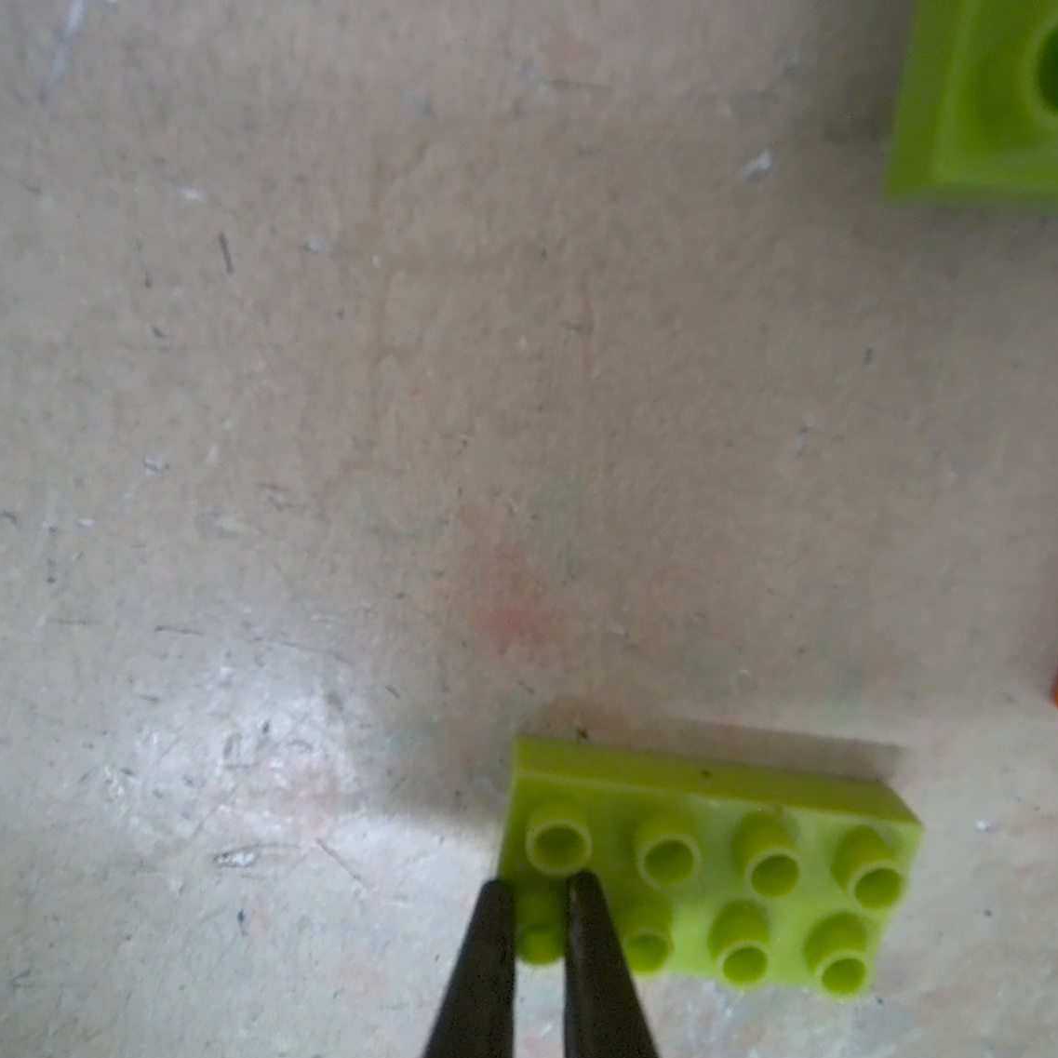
**Question:** Could a parallel gripper set to 1.4 cm close around the lime green brick? Return a boolean.
**Answer:** False

**Question:** What does the lime green brick measure lengthwise (cm)? Digits only.
**Answer:** 6.0

**Question:** How far is the desk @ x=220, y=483 from me, looking through this camera (cm)? Digits only.
**Answer:** 8.6

**Question:** Can you measure the lime green brick @ x=734, y=870 to the desk (cm)? Digits only.
**Answer:** 9.1

**Question:** Guess how far the lime green brick is from the lens. I need it in cm. Digits only.
**Answer:** 9.5

